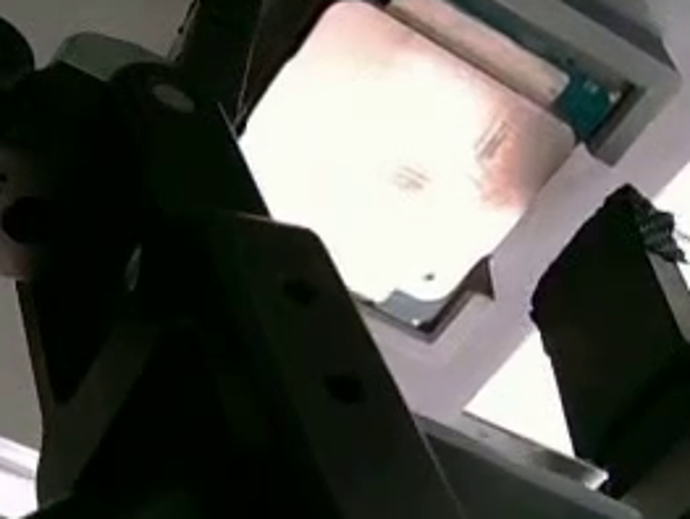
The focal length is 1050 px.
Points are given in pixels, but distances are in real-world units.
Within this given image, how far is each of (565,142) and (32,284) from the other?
0.080 meters

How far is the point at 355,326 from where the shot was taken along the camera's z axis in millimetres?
87

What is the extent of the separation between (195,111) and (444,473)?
0.157ft

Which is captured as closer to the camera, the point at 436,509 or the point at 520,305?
the point at 436,509

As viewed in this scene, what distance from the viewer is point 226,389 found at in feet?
0.271

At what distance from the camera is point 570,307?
0.144 metres

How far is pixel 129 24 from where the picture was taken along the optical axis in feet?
0.513

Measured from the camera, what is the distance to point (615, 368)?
0.427ft

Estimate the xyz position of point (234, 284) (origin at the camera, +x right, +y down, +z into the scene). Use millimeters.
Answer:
(-9, 2, 85)

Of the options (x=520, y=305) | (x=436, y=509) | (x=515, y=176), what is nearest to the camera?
(x=436, y=509)

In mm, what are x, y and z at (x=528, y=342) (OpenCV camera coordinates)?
(35, 16, 201)

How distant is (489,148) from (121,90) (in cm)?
6.2

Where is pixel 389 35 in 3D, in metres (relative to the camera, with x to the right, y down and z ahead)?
(0.006, -0.031, 0.141)

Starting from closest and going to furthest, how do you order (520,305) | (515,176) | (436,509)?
(436,509) < (515,176) < (520,305)

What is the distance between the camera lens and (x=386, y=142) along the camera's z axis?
0.494 feet

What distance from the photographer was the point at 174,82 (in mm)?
114

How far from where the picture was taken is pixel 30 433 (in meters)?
0.210

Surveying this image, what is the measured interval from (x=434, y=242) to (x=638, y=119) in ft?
0.117

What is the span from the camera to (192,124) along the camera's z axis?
108mm

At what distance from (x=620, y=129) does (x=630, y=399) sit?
0.045 m

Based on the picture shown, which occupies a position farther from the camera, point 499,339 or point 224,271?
point 499,339

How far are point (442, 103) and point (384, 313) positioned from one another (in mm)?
42

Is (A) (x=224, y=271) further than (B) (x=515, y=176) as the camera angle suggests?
No
